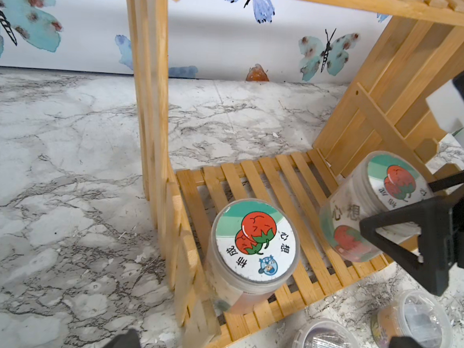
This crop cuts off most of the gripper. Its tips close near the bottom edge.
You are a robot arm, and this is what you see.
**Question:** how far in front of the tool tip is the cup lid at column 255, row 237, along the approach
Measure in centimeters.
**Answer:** About 13.6 cm

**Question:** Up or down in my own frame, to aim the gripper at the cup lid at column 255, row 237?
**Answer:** Down

